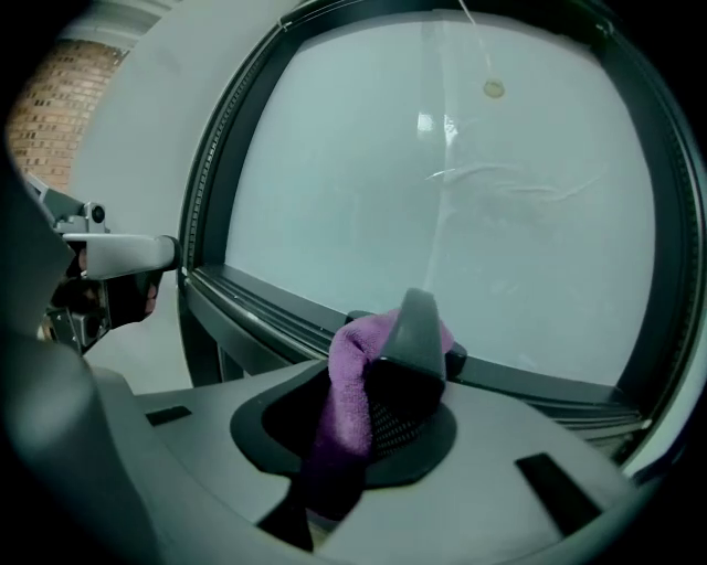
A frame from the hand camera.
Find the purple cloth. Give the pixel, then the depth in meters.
(351, 387), 0.090 metres
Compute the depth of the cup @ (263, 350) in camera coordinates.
Not in frame
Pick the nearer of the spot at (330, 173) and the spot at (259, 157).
The spot at (330, 173)
